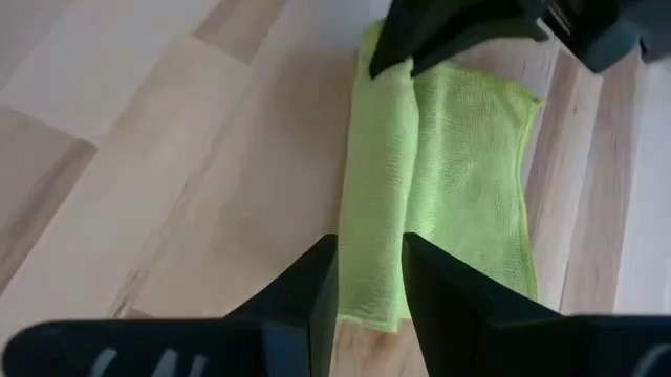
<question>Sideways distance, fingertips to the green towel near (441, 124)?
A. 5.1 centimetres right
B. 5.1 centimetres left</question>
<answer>A</answer>
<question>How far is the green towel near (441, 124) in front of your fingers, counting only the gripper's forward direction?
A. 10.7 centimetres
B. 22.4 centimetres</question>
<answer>A</answer>
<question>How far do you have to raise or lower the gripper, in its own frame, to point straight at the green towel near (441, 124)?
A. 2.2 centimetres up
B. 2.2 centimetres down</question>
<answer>A</answer>
